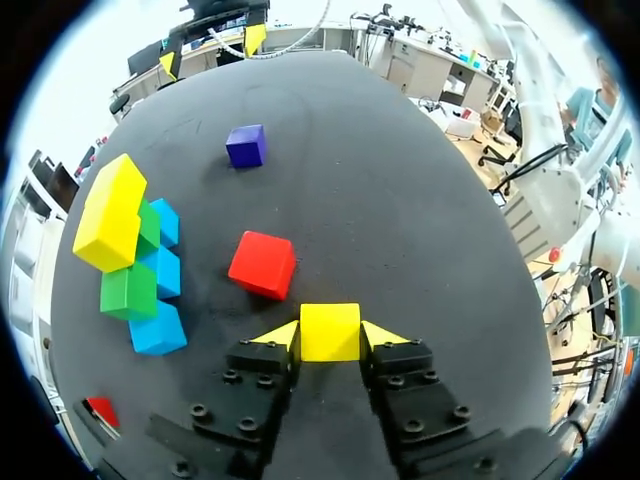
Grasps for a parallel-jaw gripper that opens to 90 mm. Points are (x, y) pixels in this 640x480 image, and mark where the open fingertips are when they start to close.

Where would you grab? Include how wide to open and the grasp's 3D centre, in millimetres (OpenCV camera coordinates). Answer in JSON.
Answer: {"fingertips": [[210, 277], [329, 254]], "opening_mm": 84, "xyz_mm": [-41, 15, 135]}

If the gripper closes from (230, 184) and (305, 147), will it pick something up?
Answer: No

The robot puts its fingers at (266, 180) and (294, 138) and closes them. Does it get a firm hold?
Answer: No

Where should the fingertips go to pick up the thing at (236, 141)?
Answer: [[224, 156], [276, 149]]

